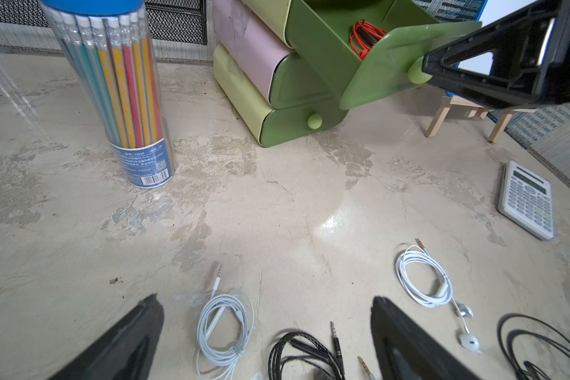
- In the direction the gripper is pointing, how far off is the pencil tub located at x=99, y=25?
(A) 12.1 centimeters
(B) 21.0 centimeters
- A
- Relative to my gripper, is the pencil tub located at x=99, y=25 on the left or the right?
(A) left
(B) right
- A
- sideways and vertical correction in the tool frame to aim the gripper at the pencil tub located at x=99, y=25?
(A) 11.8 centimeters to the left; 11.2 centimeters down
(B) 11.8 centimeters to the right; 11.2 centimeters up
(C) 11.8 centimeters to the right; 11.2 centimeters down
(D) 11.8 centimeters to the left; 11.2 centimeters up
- D
